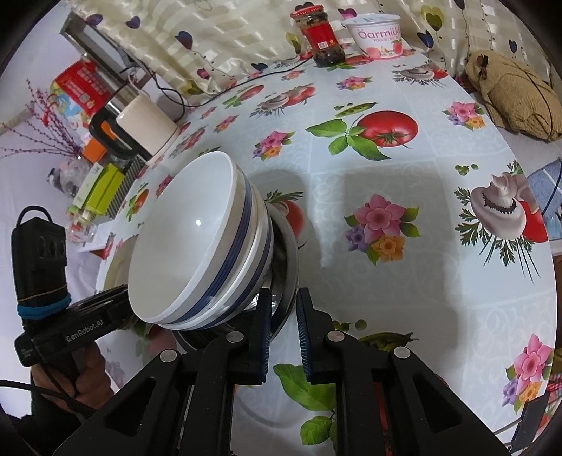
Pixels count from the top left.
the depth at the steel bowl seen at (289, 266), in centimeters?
Roughly 12.3 cm.
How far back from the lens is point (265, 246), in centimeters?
Roughly 10.8 cm.
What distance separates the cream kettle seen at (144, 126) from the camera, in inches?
Roughly 16.6 in.
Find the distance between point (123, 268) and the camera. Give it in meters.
Roughly 0.278 m.
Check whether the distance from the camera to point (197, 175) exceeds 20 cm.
No.
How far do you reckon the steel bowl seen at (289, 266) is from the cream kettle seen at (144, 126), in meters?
Roughly 0.557 m.
